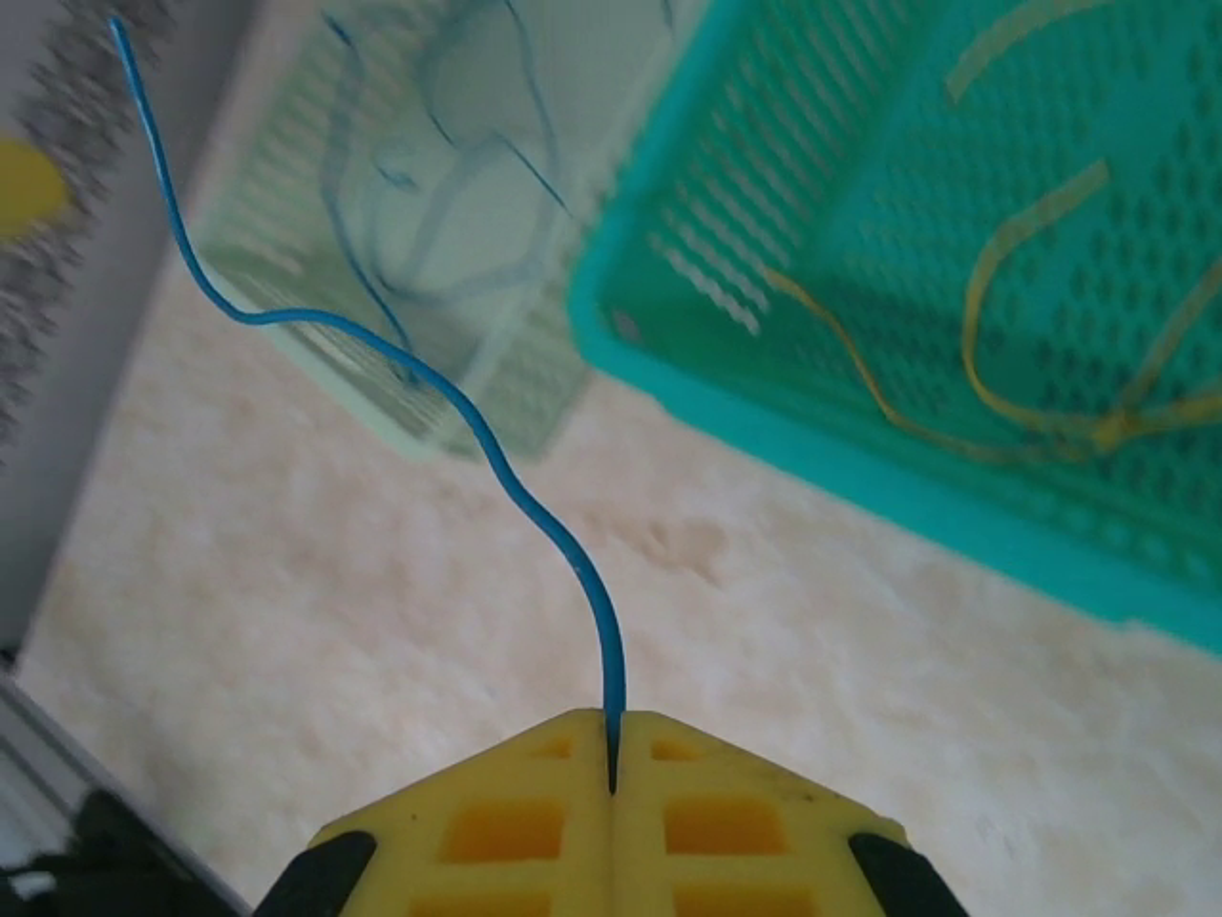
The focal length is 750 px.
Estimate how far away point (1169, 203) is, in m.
0.28
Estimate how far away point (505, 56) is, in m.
0.46
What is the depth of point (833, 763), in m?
0.30
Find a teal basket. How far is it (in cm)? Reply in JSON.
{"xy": [808, 148], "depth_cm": 31.5}
